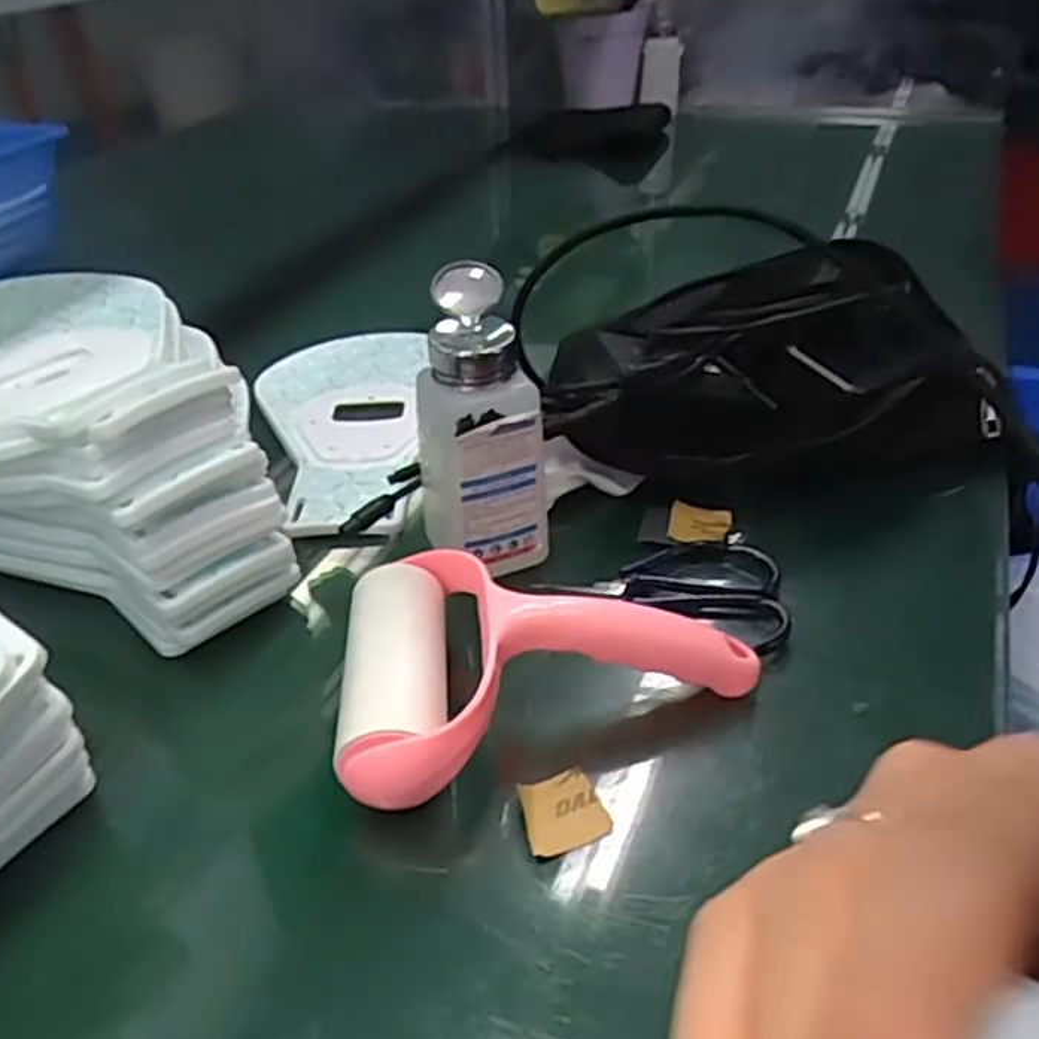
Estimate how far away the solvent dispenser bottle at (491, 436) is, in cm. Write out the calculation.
Edge pixels: (473, 261), (493, 575)
Actual span ≈ 15.6 cm
Span in the image = sqrt((493 - 473)^2 + (575 - 261)^2) = 315 px
Focal length ≈ 860 px
Depth = focal length * actual span / span in the image = 860 * 15.6 / 315 = 42.6 cm
